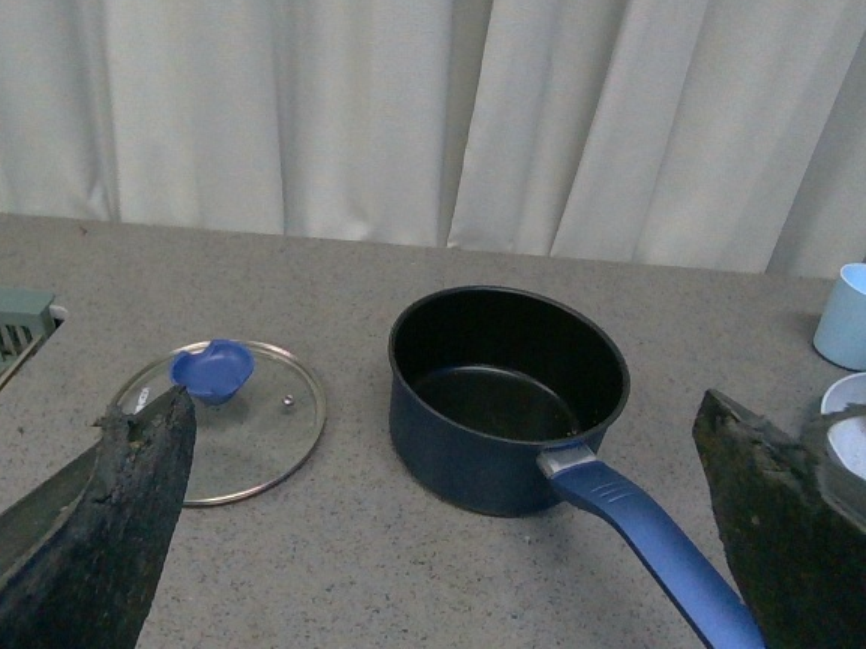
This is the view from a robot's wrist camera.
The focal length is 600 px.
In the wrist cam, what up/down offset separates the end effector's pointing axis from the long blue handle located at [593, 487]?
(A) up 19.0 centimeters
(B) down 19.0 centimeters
(B)
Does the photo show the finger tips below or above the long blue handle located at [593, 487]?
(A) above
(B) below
(A)
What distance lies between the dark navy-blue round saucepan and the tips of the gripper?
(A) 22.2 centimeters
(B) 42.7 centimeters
(B)
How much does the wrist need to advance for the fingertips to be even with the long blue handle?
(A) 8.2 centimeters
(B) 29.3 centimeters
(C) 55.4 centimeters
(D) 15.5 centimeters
(D)
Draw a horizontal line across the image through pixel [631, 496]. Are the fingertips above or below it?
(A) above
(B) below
(A)
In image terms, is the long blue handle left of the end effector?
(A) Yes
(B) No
(B)
